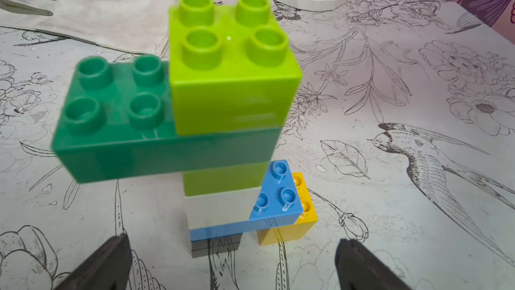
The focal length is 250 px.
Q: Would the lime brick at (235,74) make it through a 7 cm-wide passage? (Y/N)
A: Y
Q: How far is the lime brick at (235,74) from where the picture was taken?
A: 5.7 cm
